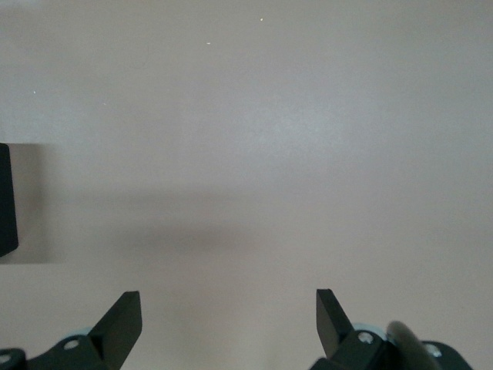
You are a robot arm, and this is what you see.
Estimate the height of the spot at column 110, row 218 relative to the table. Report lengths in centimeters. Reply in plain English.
Its height is 0.0 centimeters.

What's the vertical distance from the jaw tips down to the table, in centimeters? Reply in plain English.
I'd estimate 45.6 centimeters.

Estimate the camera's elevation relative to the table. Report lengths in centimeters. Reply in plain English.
The camera is at 61.2 centimeters.

